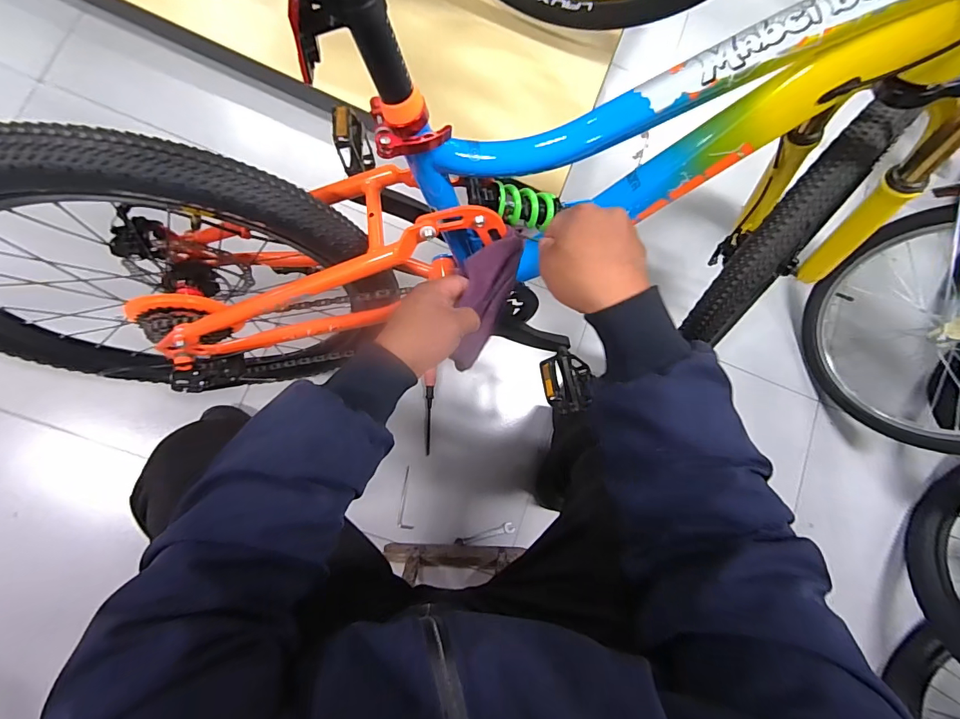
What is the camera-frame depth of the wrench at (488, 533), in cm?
90.0
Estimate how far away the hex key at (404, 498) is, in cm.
87.3
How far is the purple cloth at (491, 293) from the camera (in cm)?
48.8
